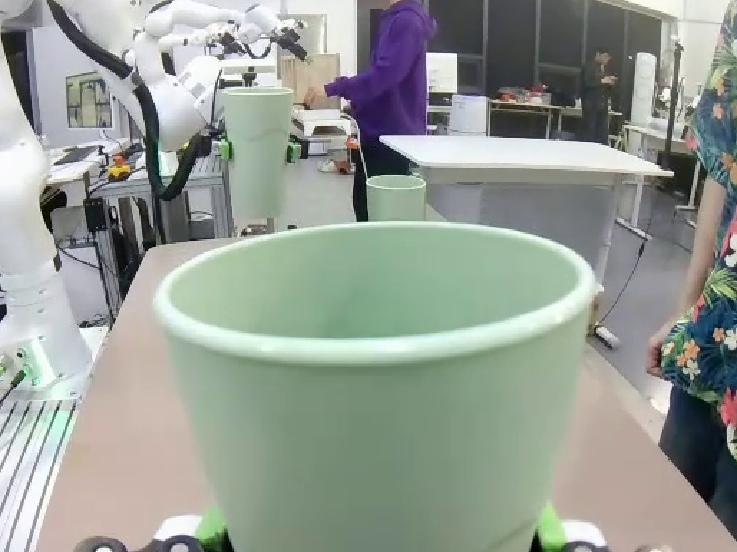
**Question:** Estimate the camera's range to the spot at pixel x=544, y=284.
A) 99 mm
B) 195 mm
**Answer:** A)

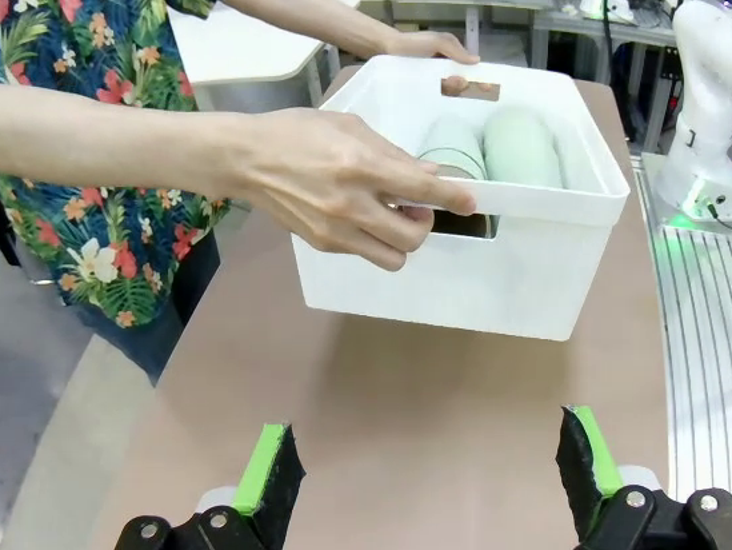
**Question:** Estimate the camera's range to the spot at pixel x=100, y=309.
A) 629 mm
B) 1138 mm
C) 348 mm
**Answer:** A)

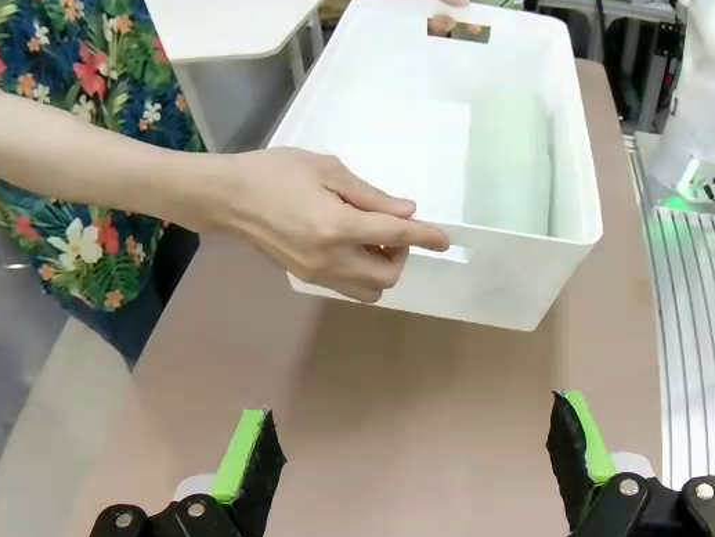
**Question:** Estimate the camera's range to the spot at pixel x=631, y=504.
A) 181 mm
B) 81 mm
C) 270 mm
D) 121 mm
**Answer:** B)

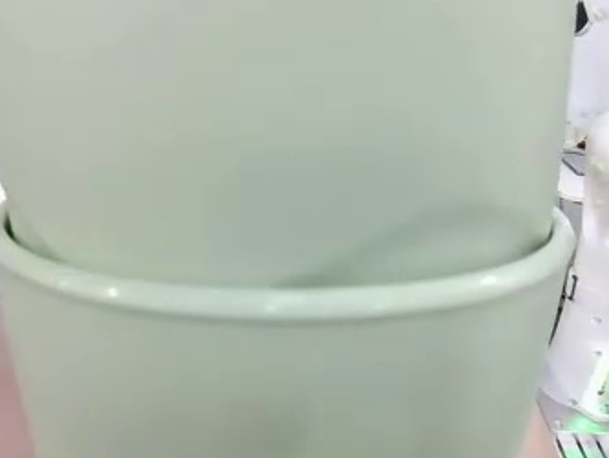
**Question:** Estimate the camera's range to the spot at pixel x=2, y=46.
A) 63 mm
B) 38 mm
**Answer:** A)

